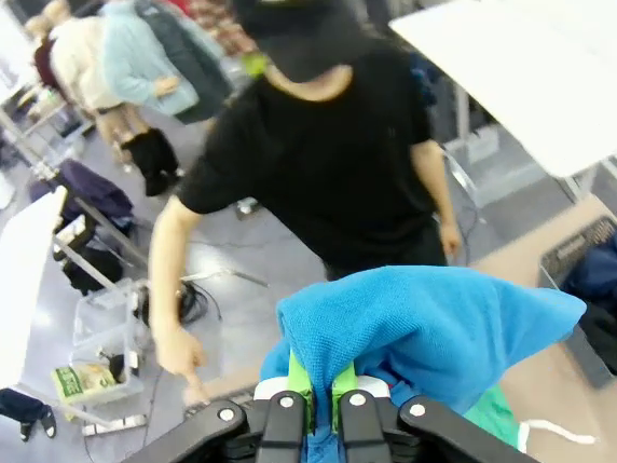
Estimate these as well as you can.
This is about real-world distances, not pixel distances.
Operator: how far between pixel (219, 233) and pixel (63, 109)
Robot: 3.70m.
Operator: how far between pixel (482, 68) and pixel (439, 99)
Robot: 0.92m.
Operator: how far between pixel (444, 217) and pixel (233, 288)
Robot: 1.48m.
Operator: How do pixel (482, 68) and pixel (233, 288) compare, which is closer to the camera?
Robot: Pixel (482, 68).
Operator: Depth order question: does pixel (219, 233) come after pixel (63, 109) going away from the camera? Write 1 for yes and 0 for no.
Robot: 0
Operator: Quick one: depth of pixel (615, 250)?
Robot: 0.60m.
